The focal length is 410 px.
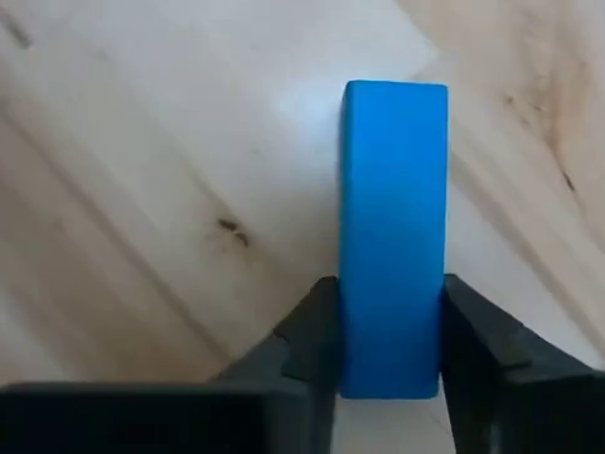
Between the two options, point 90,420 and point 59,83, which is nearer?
point 90,420

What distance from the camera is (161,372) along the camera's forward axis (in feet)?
0.32

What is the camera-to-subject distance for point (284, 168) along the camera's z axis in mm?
94

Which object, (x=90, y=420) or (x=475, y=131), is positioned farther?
(x=475, y=131)

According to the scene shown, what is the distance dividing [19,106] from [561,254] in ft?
0.42

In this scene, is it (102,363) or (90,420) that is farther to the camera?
(102,363)

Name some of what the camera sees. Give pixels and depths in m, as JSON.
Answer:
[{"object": "blue block", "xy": [393, 240], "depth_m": 0.081}]

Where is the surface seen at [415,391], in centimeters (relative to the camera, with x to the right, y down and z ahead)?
(2.3, 3.4, 8.2)

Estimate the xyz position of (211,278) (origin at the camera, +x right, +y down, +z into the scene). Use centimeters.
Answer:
(-2.1, 1.2, 9.6)

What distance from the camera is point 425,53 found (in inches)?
3.60

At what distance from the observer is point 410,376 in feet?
0.27

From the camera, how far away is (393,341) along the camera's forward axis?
0.08m

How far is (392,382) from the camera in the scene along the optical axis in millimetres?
82

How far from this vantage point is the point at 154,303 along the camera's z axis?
0.10 m

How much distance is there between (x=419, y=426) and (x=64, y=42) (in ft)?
0.40

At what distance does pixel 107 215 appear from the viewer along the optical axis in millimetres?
96

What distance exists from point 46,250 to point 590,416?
0.11 m

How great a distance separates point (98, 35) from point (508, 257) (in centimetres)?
10.6
